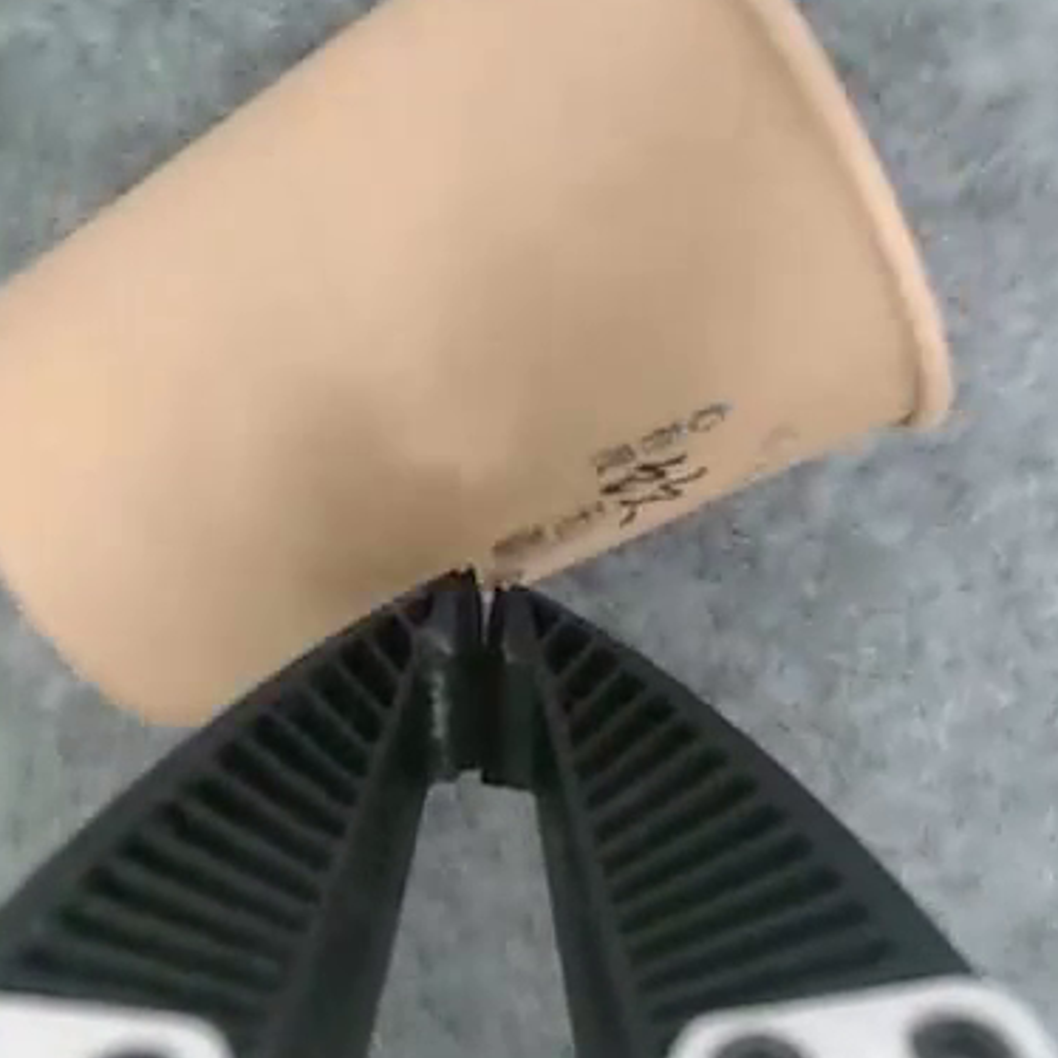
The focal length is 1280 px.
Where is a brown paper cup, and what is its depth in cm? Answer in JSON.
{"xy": [547, 261], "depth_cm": 12.2}
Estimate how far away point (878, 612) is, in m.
0.179
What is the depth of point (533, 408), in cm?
12.9
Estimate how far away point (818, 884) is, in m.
0.090
